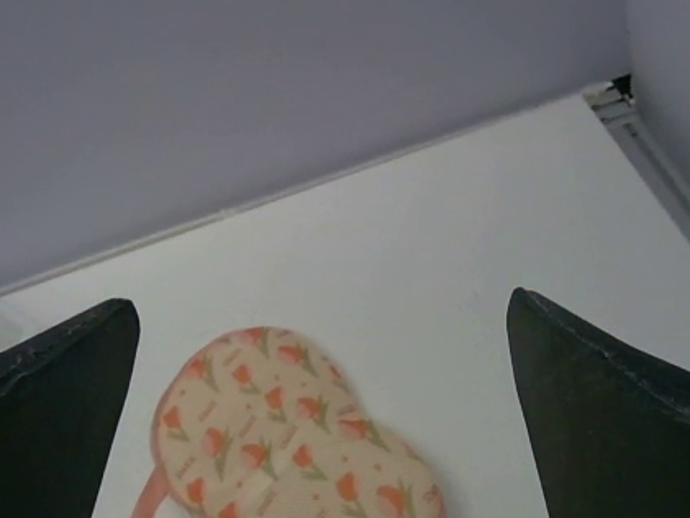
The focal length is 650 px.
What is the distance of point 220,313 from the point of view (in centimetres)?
74.9

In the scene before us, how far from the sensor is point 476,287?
0.650 metres

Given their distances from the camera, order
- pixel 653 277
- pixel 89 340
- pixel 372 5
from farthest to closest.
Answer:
1. pixel 372 5
2. pixel 653 277
3. pixel 89 340

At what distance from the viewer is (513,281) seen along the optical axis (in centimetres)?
63.7

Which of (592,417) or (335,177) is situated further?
(335,177)

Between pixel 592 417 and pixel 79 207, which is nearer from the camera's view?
pixel 592 417

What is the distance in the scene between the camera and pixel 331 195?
2.698ft

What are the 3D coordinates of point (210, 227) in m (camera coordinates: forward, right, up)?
(0.864, -0.179, 0.043)

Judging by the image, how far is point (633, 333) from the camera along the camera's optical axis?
55.8 cm

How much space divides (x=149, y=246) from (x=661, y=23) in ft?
2.219

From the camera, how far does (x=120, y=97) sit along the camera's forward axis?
29.48 inches

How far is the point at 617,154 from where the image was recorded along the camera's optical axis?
2.309 feet

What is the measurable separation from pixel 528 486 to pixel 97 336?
0.454 m

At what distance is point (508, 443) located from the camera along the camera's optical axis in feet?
1.755

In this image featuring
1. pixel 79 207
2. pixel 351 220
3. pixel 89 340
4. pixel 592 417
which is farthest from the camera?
pixel 79 207

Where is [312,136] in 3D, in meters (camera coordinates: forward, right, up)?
(0.818, -0.042, 0.155)

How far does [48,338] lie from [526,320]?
0.094 meters

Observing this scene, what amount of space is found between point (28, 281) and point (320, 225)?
0.444 meters

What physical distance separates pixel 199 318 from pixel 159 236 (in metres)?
0.192

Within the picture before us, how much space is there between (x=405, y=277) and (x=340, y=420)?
0.595 ft

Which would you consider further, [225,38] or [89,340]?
[225,38]

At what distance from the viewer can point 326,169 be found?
859 millimetres

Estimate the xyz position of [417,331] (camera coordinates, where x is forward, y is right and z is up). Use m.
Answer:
(0.638, 0.070, -0.071)
